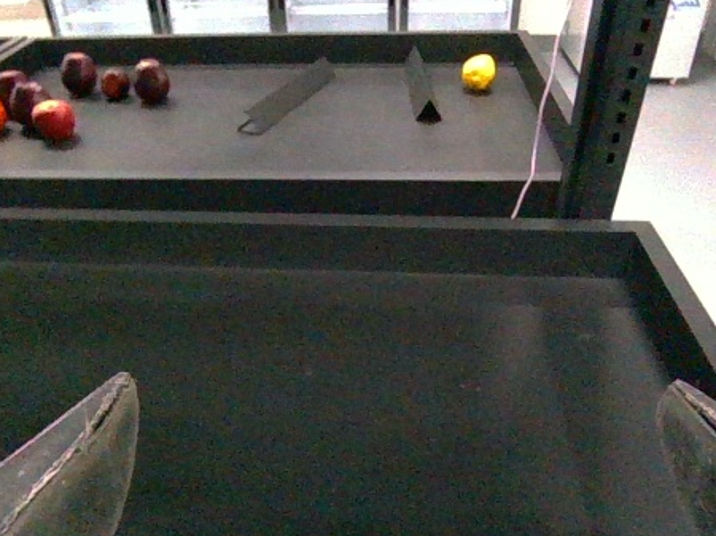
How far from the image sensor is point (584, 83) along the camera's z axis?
0.740 meters

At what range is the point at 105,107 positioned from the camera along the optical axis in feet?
4.281

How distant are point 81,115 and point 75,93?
144mm

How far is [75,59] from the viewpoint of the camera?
135.9 centimetres

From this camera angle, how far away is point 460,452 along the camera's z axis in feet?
1.913

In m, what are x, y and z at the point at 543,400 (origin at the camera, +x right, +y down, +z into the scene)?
(0.184, 0.131, 0.636)

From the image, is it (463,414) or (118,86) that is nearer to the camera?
(463,414)

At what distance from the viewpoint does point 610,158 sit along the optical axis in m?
0.762

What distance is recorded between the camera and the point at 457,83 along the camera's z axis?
1.368 meters

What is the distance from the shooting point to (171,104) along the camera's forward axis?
1.311 m

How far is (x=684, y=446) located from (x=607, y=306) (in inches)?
27.66

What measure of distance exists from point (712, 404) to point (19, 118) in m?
1.388

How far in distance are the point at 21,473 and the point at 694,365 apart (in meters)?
0.652

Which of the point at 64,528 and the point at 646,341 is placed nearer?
the point at 64,528

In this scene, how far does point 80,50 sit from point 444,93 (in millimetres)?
906

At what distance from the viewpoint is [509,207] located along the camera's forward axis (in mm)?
874

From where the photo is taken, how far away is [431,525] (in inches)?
20.47

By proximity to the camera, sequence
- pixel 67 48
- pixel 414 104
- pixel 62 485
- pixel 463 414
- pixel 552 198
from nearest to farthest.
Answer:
pixel 62 485 → pixel 463 414 → pixel 552 198 → pixel 414 104 → pixel 67 48

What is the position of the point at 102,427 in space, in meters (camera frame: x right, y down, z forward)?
(-0.035, 0.021, 0.085)

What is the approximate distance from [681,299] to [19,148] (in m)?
1.103

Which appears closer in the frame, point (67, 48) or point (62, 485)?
point (62, 485)

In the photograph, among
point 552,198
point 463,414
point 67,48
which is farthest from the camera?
point 67,48

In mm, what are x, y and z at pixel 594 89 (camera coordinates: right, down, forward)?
(273, -207, 733)
